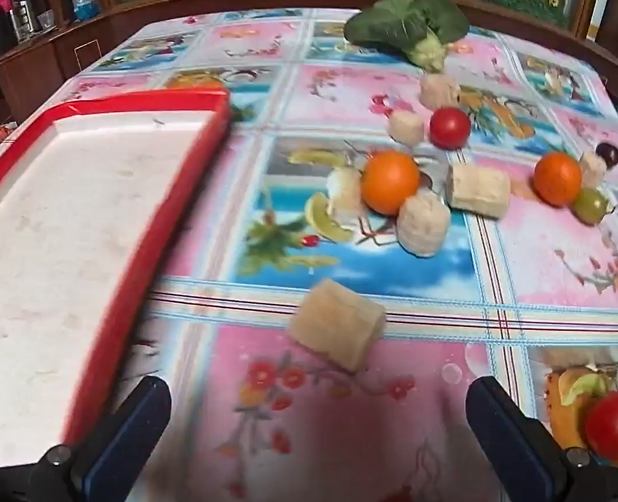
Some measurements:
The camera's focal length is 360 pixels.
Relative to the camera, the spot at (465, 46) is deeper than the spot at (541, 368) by 0.258 meters.
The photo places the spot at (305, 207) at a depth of 0.198 meters.
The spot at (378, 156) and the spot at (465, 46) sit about 0.357 meters from each other.
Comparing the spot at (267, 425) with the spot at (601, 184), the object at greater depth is the spot at (601, 184).
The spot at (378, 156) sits 0.181 meters from the camera.
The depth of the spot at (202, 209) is 0.198 meters.
